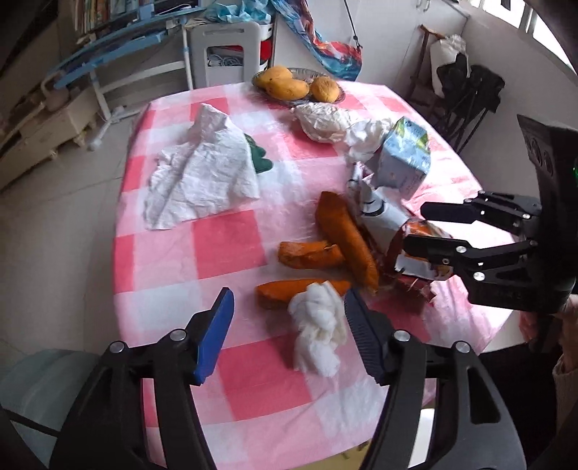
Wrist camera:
In terms of distance to the camera, between point <169, 183> and point <165, 278> the larger belongs to point <169, 183>.
Point <231, 277> and point <165, 278> are 5cm apart.
From point <273, 362> to point <402, 106> it is 47cm.
Point <402, 106> lies at roughly 35cm from the camera.
Between point <231, 277> and point <206, 77>, the nearer to the camera turns out to be point <231, 277>.
Checking point <273, 362> against point <389, 414>, the one with less depth is point <389, 414>.
